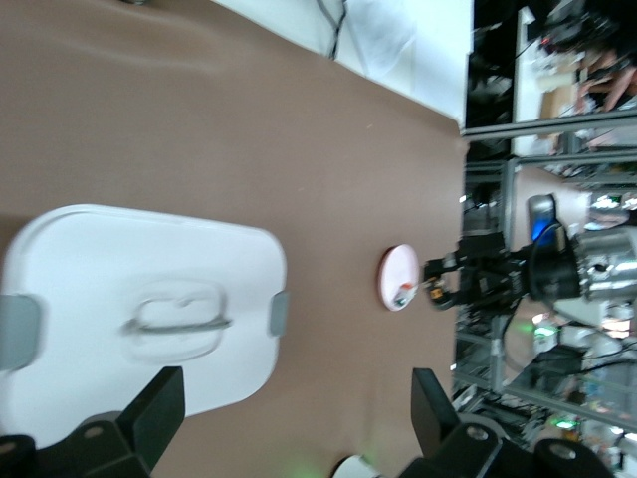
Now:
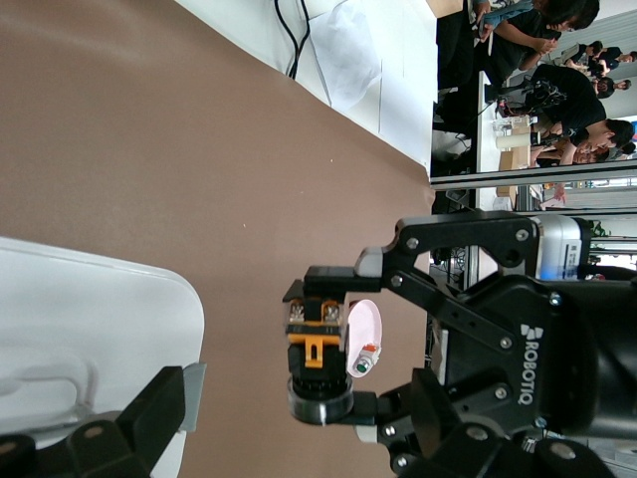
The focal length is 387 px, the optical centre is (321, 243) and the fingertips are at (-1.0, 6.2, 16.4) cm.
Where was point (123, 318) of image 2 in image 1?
[236, 261]
